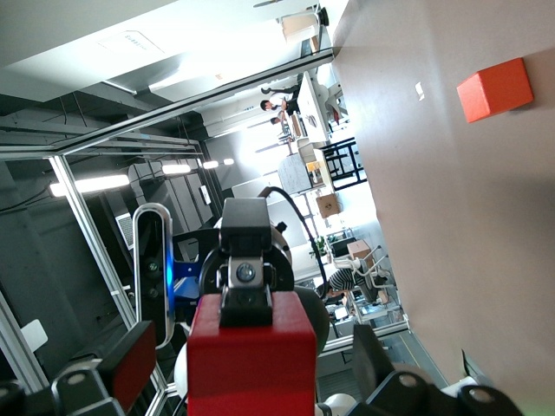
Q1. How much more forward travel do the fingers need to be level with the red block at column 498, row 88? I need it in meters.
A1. Still 0.213 m.

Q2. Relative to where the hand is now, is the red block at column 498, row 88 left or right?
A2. Right, judging by the image.

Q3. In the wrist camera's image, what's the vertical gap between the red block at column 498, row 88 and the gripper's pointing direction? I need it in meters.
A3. A correction of 0.166 m up.

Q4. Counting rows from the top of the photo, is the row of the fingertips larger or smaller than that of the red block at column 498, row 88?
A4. The row number is larger for the fingertips.

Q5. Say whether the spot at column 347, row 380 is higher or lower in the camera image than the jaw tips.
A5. In the camera image, the spot at column 347, row 380 appears lower than the jaw tips.

